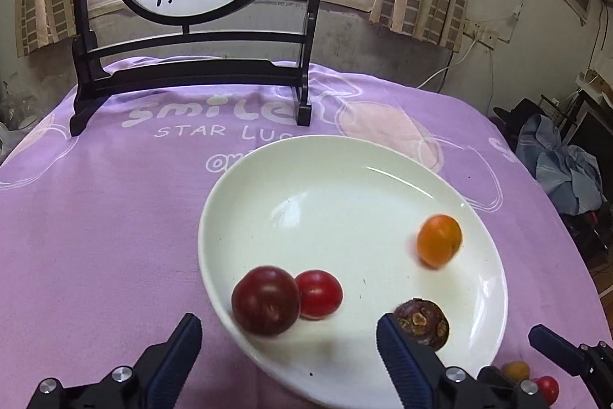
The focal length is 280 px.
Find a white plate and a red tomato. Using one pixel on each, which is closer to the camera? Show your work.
White plate: at (341, 206), depth ≈ 25.1 cm
Red tomato: at (321, 292), depth ≈ 16.6 cm
Compare the depths: 16.6 < 25.1
Closer: red tomato
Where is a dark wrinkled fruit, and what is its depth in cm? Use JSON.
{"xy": [420, 317], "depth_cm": 16.5}
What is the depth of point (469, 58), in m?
0.761
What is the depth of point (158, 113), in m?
0.323
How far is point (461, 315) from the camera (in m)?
0.194
